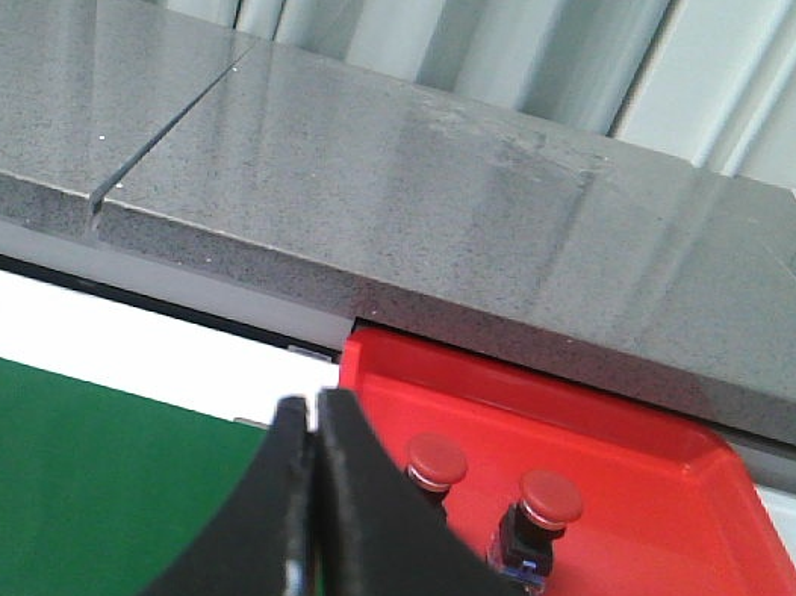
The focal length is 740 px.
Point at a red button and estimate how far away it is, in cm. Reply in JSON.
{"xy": [438, 460], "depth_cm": 43.5}
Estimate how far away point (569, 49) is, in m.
1.111
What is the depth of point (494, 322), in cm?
56.8
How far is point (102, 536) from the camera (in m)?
0.351
